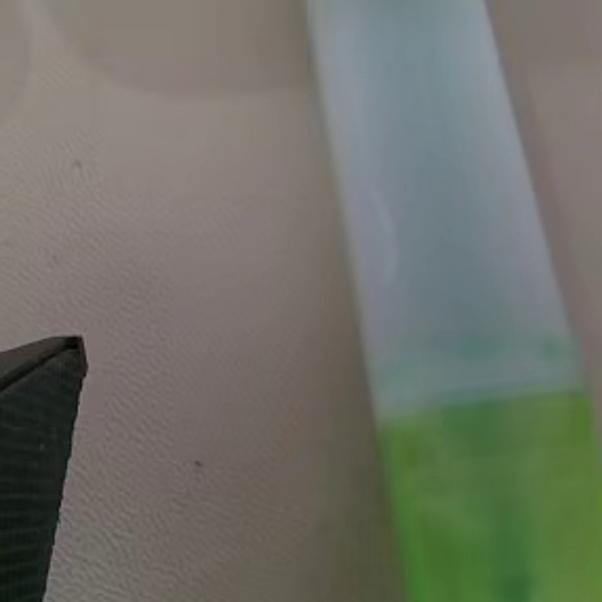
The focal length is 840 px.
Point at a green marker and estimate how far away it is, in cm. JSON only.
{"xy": [520, 586], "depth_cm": 9.4}
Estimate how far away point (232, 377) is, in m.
0.116
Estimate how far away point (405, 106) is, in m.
0.116
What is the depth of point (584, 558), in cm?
9.6
